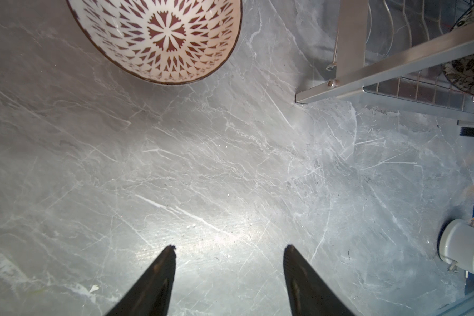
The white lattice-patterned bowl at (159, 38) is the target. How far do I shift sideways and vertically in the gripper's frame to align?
6.5 centimetres left; 10.5 centimetres up

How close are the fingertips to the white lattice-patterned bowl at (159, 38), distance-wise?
17.8 centimetres

